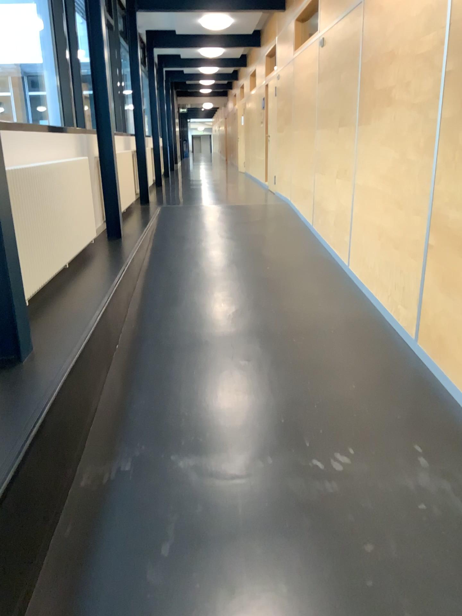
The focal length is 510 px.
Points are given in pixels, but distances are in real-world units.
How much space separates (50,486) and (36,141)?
8.06 feet

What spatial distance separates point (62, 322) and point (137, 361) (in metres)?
0.66

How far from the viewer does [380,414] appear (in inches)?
109

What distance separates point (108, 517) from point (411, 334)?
236 cm

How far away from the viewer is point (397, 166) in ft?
11.8

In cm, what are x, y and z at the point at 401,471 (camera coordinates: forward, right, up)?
(233, 79, -78)

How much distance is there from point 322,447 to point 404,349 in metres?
1.27

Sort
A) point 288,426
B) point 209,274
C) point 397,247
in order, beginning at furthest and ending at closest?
1. point 209,274
2. point 397,247
3. point 288,426

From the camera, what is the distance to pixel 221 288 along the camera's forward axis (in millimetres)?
4547

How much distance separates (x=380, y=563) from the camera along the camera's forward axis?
1830mm

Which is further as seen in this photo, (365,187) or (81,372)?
(365,187)

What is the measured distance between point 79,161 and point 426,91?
2.74m

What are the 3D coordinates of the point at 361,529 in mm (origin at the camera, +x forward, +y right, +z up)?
(1989, 511, -891)

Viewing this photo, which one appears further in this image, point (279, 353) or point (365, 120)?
point (365, 120)

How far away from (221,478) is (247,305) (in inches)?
80.8

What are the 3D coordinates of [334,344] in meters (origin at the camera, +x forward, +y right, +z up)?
(3.54, 0.73, -0.30)

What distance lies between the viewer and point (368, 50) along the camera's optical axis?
4.09 metres

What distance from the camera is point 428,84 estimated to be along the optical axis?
3053 millimetres

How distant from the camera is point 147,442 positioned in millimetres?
2566

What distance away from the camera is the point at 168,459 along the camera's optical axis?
7.99 ft

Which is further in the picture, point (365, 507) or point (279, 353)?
point (279, 353)

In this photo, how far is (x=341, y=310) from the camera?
4.05 meters

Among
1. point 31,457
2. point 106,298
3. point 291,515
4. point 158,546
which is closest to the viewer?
point 31,457
